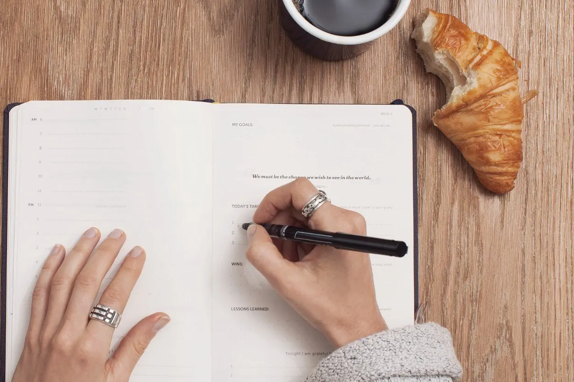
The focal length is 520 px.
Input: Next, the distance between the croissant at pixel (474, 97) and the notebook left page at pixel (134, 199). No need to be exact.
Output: 0.25 m
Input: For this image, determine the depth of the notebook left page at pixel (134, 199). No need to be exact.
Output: 0.38 m
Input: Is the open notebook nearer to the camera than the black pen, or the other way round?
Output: The black pen
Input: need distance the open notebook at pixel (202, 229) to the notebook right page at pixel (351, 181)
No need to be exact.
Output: 0.11 m
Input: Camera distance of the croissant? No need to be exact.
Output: 0.36 m
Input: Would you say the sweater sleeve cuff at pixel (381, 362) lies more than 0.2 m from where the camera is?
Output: Yes
